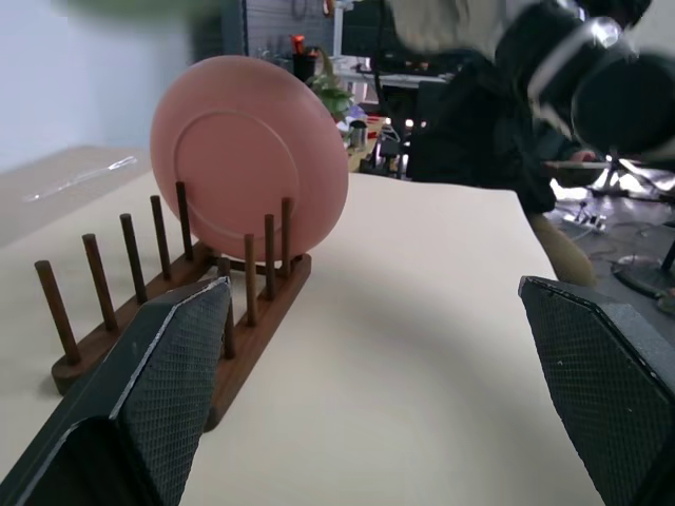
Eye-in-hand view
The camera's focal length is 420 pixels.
0.096m: is the pink plate located at <243, 132> wider than that? Return a boolean. Answer: True
please estimate depth for the pink plate located at <243, 132>
A rough figure will do. Answer in a sentence. Answer: It's about 0.35m away.
